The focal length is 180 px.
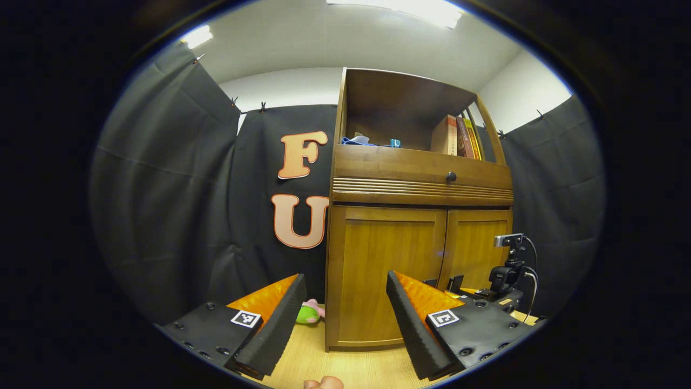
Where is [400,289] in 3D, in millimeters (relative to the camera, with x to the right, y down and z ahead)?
(42, 80, 109)

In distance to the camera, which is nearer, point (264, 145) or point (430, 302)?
point (430, 302)

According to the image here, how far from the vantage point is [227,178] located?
0.789m

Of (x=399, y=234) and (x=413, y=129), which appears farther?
(x=413, y=129)

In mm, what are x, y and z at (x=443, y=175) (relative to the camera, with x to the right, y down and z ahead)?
(243, -60, 376)

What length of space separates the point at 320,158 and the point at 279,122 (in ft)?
1.454

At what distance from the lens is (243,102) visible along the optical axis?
1.060 meters

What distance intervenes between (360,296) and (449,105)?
963 millimetres

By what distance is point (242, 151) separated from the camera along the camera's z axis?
88.3cm

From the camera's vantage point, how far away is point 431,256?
357 millimetres

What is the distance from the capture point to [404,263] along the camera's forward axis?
0.357 m

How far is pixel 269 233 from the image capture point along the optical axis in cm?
88.3

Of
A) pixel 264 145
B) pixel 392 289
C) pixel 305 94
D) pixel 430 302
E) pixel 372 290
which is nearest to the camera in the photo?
pixel 430 302

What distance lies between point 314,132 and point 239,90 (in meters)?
1.062

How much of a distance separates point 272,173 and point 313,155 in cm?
26.1

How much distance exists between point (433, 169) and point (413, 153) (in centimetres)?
6.7

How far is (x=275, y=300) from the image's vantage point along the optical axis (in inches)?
3.55

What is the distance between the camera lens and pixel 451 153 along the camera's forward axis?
55.3 cm

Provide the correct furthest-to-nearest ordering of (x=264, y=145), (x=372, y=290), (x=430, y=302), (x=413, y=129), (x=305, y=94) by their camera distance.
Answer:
(x=305, y=94) > (x=264, y=145) > (x=413, y=129) > (x=372, y=290) > (x=430, y=302)

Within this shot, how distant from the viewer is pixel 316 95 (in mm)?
1092

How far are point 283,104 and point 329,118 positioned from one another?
1.459 ft

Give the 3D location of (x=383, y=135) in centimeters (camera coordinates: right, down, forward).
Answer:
(19.1, -35.0, 80.6)
